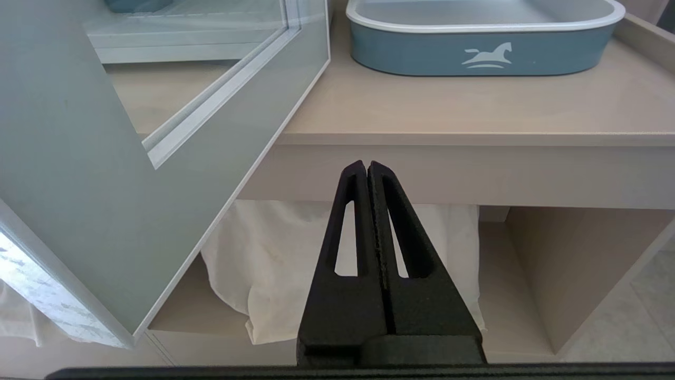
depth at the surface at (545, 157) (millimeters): 344
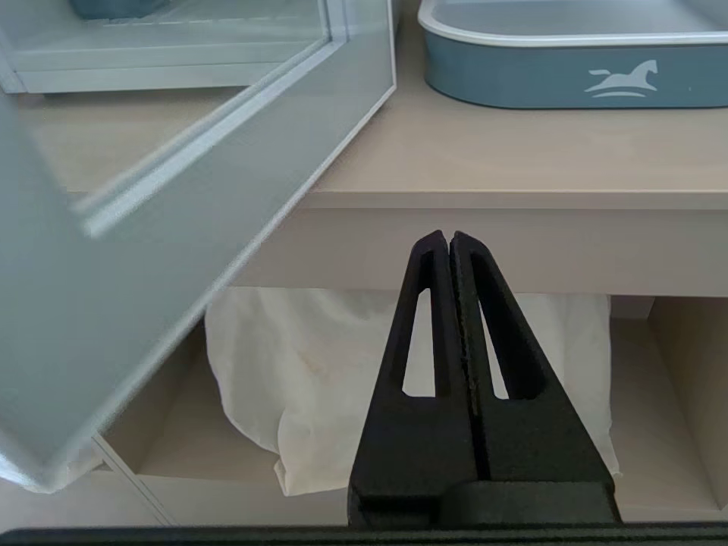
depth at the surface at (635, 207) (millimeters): 318
